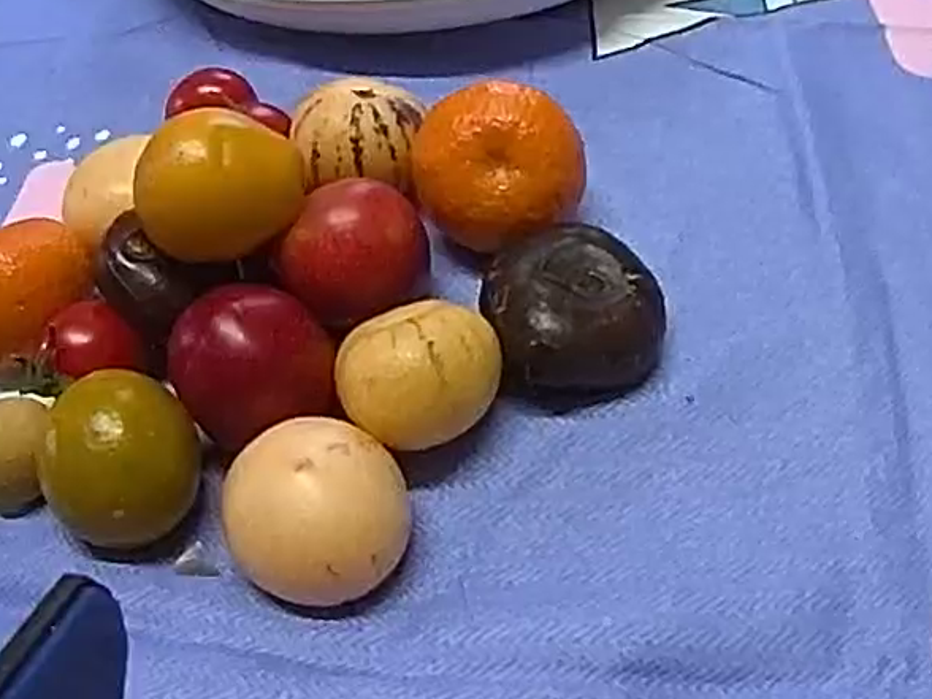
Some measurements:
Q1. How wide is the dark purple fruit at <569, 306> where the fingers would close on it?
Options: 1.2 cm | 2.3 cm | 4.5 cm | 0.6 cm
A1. 4.5 cm

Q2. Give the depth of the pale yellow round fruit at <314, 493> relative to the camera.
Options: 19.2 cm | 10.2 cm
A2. 19.2 cm

